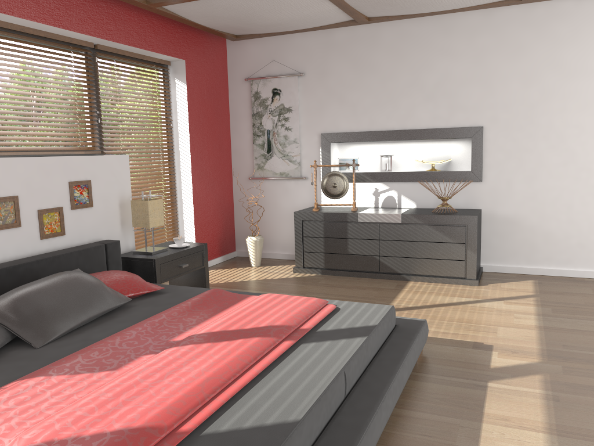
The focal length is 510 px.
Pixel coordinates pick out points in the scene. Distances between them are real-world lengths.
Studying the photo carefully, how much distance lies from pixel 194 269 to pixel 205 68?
224cm

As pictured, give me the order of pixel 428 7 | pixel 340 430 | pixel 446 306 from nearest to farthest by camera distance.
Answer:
pixel 340 430
pixel 446 306
pixel 428 7

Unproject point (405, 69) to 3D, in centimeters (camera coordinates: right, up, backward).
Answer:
(105, 148, -497)

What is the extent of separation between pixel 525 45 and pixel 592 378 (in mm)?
3087

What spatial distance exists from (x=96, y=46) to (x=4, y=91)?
98 cm

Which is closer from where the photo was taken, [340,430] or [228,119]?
[340,430]

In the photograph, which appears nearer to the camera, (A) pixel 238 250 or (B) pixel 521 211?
(B) pixel 521 211

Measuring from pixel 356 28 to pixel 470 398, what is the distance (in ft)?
12.6

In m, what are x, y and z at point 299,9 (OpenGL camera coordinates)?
(0.02, 1.75, -4.20)

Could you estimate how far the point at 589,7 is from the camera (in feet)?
14.1

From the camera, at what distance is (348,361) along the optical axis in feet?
7.07

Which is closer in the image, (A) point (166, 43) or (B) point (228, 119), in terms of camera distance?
(A) point (166, 43)

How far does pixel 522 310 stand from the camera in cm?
373

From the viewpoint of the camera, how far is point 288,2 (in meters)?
4.03

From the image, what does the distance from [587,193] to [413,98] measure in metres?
1.77

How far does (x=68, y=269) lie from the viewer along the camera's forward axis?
342 centimetres

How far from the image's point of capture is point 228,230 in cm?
585

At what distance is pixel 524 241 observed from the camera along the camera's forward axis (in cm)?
476

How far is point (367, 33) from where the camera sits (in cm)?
507

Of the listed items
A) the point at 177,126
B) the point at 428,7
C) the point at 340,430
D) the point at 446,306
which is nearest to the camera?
the point at 340,430

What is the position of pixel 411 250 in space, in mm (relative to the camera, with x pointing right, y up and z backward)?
(1029, -242, -4619)

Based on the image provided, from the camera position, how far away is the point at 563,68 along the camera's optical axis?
14.6 feet

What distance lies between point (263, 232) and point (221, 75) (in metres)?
1.78
